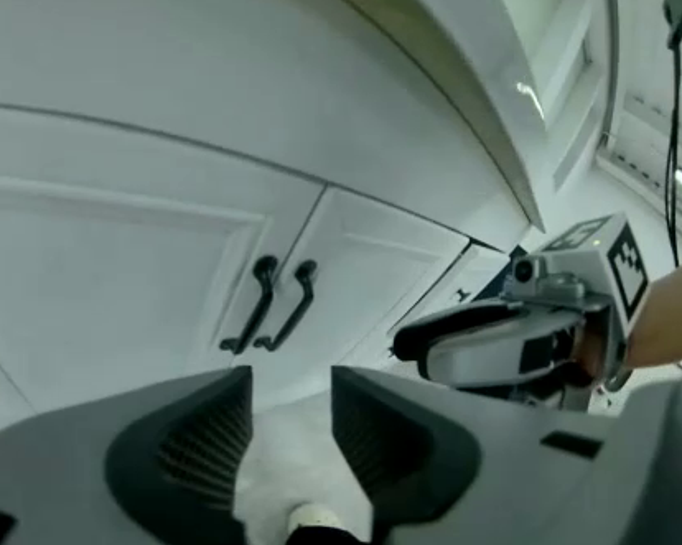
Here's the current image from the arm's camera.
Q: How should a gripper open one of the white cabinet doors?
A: Close the jaws around the dark handle's bar and pull the door gently outward along its hinge arc.
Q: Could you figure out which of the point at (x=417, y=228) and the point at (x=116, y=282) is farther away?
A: The point at (x=417, y=228).
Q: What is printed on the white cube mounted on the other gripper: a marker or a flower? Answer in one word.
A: Marker
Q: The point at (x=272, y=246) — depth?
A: 16.1cm.
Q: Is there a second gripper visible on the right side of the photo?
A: Yes, another gripper is visible on the right.
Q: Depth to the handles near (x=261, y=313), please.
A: 18.5cm.
